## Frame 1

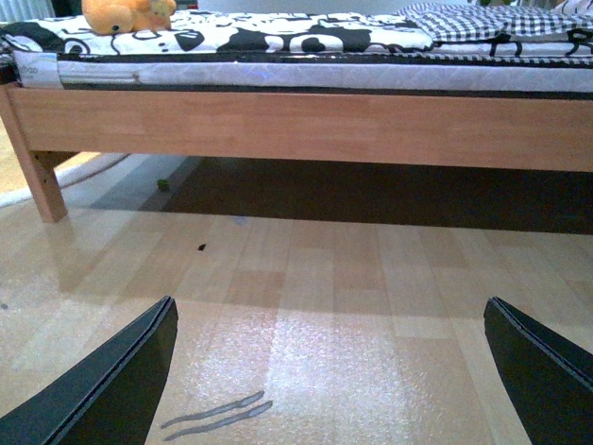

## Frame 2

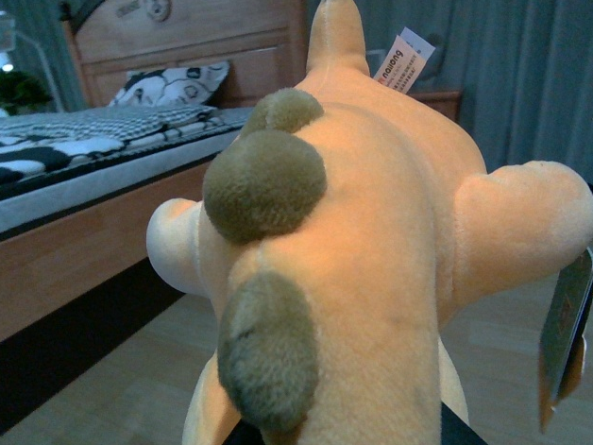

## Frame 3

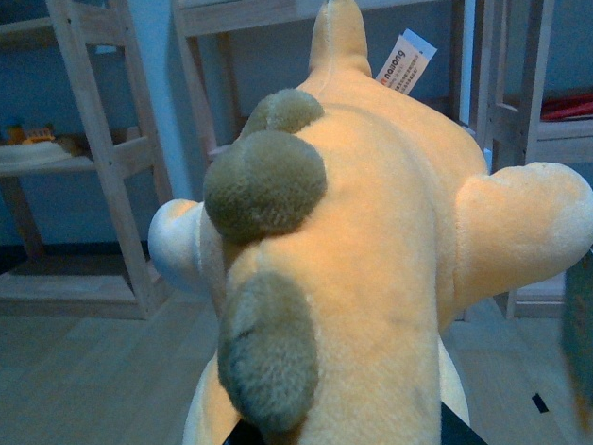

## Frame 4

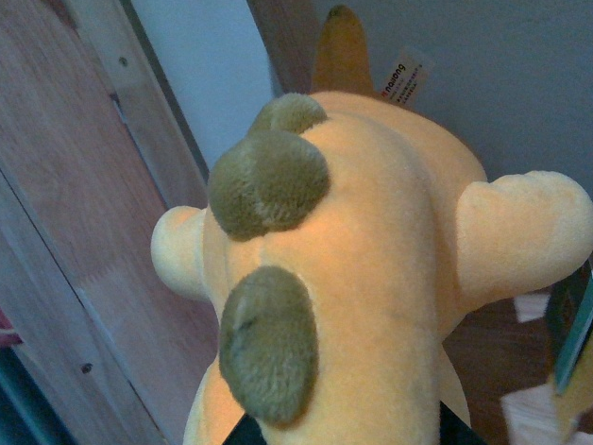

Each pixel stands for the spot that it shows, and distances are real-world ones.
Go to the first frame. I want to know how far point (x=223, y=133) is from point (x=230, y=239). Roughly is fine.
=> 31 centimetres
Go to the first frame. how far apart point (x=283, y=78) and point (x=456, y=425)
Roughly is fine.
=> 80 centimetres
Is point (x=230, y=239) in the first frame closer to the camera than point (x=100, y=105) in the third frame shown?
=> no
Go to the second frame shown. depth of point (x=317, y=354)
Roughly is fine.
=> 6 centimetres
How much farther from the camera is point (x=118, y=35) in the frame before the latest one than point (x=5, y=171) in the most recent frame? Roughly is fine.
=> 83 centimetres
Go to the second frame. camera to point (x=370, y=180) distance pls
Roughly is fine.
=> 8 centimetres
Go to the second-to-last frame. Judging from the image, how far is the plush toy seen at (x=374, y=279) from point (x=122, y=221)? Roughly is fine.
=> 107 centimetres
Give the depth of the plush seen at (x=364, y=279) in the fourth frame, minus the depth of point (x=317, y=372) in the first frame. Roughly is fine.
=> -64 centimetres
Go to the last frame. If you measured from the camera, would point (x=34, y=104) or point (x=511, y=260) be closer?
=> point (x=511, y=260)
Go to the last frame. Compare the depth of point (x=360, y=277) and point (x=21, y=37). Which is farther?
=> point (x=21, y=37)
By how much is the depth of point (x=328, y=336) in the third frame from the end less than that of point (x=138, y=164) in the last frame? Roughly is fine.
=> 16 centimetres
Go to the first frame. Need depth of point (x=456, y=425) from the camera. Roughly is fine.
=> 60 centimetres
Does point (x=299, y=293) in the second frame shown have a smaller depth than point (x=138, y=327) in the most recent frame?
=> yes
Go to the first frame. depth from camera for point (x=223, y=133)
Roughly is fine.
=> 97 centimetres
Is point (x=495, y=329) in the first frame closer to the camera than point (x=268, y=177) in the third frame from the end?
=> no
